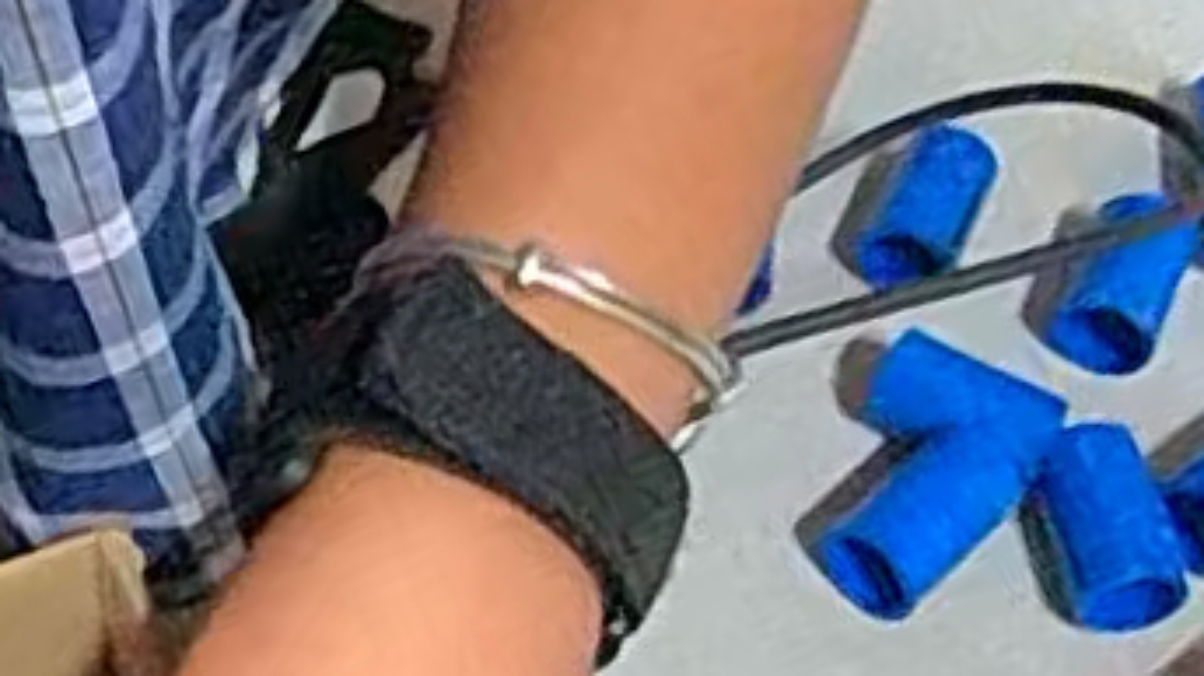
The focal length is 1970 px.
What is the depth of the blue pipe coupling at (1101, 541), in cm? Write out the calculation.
Endpoints: (1081, 423), (1133, 633)
Actual size ≈ 5.2 cm
Size in the image = √((1133 - 1081)² + (633 - 423)²) = 216 px
Depth = focal length × actual size / size in the image = 1970 × 5.2 / 216 = 47.4 cm
